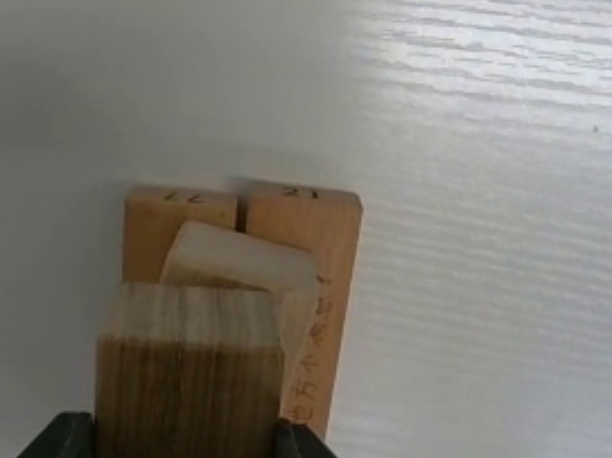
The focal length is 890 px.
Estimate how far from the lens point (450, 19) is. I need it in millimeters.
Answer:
approx. 198 millimeters
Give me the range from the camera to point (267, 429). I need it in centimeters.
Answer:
approx. 13.6 centimeters
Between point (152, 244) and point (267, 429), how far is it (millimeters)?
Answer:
approx. 71 millimeters
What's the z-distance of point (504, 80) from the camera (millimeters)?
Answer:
approx. 201 millimeters
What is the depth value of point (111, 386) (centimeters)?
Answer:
approx. 13.1 centimeters
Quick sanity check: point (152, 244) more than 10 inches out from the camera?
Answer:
no
